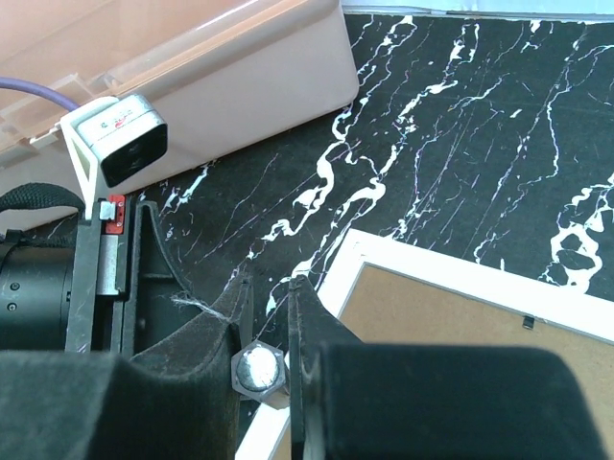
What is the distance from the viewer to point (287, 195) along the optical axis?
323 mm

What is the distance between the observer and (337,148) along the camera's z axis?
328 mm

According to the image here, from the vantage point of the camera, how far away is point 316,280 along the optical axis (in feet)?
0.908

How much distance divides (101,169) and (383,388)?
0.690 feet

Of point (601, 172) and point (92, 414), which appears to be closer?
point (92, 414)

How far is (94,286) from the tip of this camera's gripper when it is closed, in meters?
0.086

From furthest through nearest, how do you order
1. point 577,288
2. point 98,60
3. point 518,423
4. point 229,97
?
point 229,97 > point 98,60 > point 577,288 > point 518,423

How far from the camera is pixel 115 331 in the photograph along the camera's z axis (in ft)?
0.599

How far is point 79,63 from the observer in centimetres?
26.7

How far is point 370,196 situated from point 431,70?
122 mm

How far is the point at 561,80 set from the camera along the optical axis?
0.284 m

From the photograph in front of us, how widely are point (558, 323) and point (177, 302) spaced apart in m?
0.190

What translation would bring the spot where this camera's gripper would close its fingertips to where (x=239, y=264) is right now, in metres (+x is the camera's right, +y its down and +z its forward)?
(-0.037, 0.007, 0.158)

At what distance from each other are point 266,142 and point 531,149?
20.2 centimetres

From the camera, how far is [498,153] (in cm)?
27.4

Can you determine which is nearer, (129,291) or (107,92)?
(129,291)

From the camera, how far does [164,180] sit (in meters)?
0.388

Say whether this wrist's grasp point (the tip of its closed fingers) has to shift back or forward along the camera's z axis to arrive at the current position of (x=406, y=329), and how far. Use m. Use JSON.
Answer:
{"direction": "forward", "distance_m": 0.086}

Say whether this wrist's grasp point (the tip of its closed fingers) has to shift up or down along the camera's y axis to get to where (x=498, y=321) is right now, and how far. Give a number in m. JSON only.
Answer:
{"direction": "down", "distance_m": 0.029}

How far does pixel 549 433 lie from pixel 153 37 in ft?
0.950

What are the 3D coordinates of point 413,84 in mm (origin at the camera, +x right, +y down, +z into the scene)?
(84, -115, 331)

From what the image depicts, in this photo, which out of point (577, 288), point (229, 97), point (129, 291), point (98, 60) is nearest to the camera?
point (129, 291)

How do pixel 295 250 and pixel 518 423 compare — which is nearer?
pixel 518 423

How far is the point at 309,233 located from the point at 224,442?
0.737 feet

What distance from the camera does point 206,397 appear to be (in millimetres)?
61

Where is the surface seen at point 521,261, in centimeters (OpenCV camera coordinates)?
(12.0, 1.7, 23.5)

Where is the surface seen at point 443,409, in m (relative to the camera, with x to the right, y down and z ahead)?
(0.010, 0.013, 0.031)
